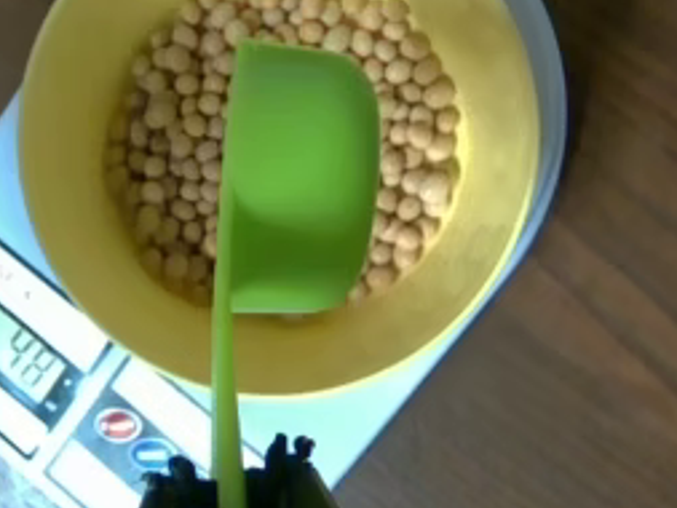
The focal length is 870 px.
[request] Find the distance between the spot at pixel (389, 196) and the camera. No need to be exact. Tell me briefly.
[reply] The camera is 23 centimetres from the spot at pixel (389, 196).
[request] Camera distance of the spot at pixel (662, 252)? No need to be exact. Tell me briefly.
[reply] It's about 28 centimetres away.
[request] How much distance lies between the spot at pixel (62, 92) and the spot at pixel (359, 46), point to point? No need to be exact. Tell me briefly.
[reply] Roughly 8 centimetres.
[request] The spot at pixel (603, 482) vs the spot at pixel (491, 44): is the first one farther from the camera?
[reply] Yes
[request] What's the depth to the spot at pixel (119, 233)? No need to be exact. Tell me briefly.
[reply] Depth: 23 centimetres.
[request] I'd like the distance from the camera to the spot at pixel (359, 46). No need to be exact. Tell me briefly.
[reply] About 23 centimetres from the camera.
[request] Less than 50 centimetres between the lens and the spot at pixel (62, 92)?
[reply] Yes
